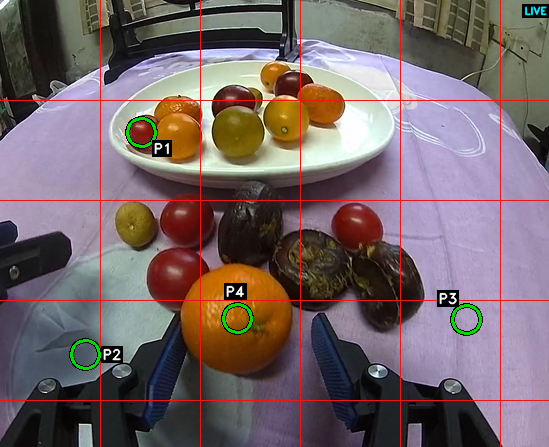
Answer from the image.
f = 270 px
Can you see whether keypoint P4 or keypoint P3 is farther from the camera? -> keypoint P3
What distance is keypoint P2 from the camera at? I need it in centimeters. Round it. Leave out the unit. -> 10
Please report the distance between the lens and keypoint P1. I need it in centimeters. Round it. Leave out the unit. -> 19
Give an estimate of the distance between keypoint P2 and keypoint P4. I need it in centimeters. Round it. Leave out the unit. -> 10
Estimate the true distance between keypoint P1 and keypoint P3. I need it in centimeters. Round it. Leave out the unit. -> 26
